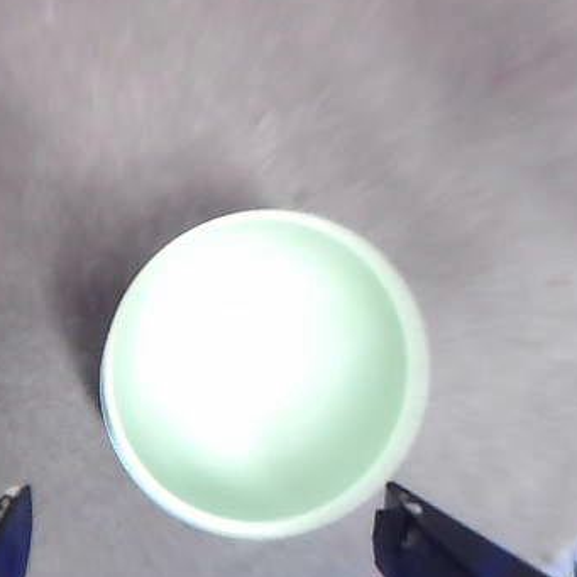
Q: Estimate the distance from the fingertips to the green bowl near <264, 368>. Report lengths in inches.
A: 11 in
